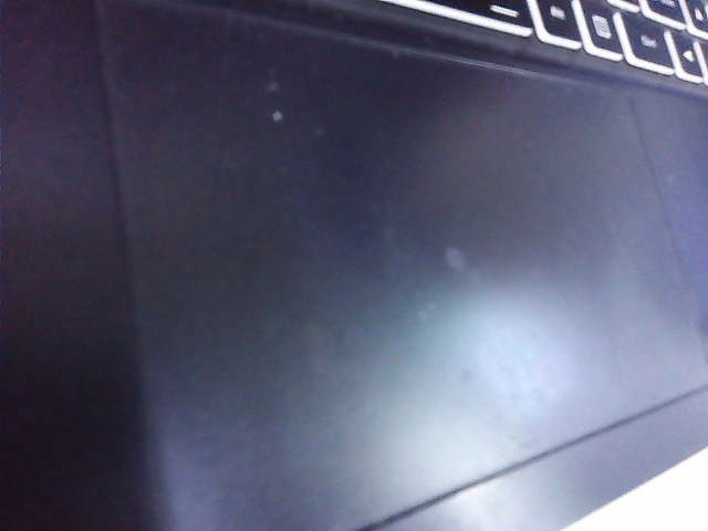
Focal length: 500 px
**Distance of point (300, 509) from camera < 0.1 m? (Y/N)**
Y.

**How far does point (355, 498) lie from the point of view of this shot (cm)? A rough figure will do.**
6

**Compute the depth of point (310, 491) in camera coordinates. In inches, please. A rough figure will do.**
2

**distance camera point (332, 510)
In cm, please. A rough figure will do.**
6

